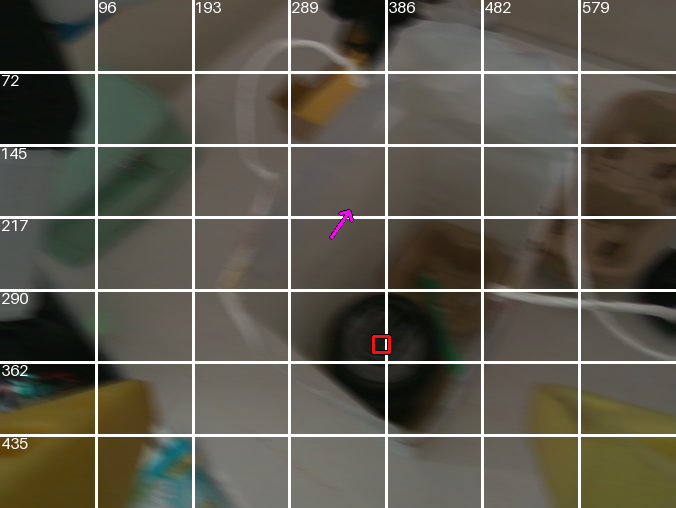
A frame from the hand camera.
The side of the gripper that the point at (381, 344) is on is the right.
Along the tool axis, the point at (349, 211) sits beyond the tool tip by 9 inches.
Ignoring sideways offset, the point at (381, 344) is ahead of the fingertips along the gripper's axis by 7 inches.
